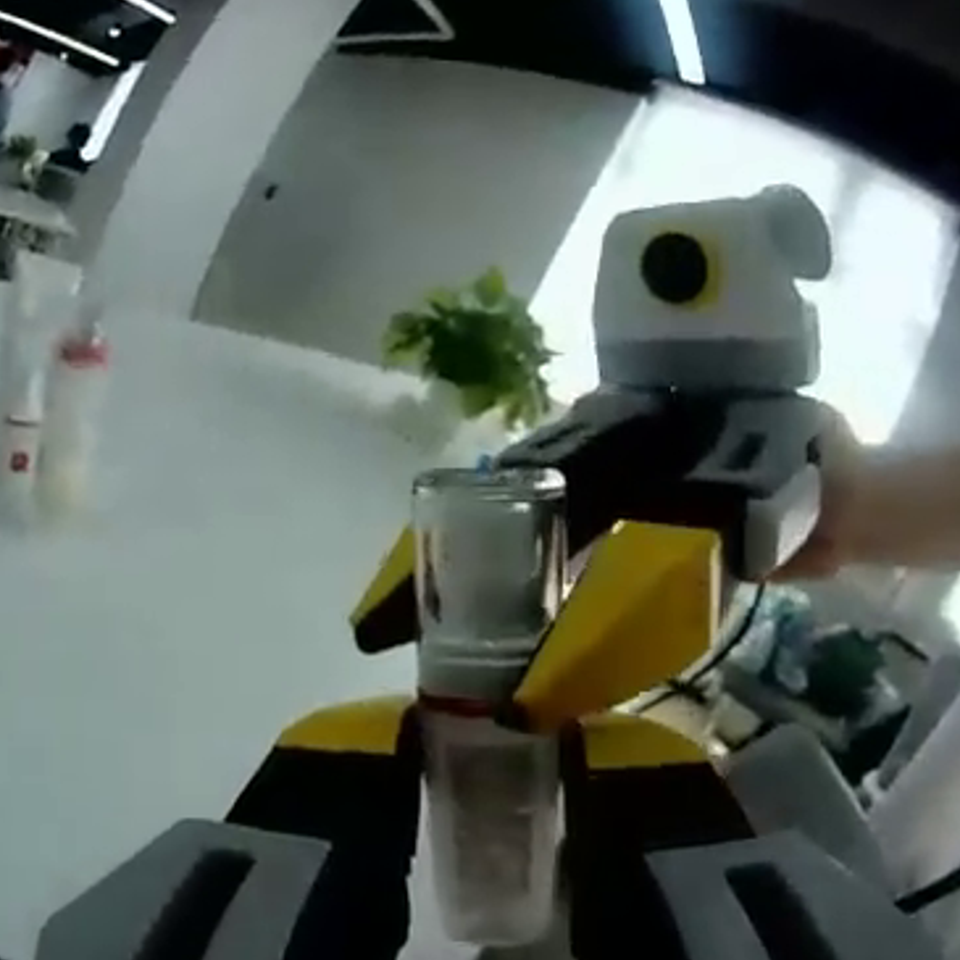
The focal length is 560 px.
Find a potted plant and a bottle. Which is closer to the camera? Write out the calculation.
Potted plant: at (474, 343), depth ≈ 111.0 cm
Bottle: at (77, 395), depth ≈ 32.2 cm
Comparison: 32.2 < 111.0
Answer: bottle
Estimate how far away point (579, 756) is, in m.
0.09
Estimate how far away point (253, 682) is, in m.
0.31
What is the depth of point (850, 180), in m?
2.07
